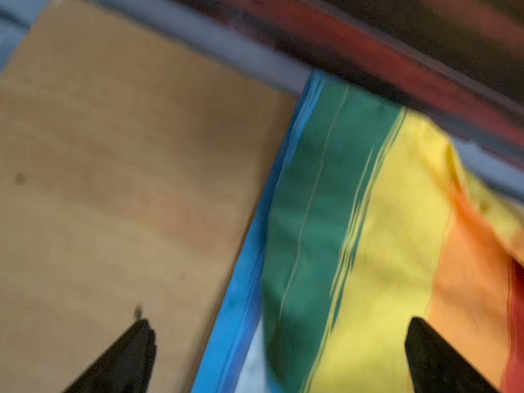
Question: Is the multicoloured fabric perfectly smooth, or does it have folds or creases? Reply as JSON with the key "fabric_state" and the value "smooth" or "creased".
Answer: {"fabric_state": "creased"}

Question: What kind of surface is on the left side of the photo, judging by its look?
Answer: A plain, light brown, wood-like surface

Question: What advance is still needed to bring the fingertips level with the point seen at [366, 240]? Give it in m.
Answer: 0.073 m

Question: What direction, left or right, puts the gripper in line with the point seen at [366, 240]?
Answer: right

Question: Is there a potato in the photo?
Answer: No, there is no potato in view.

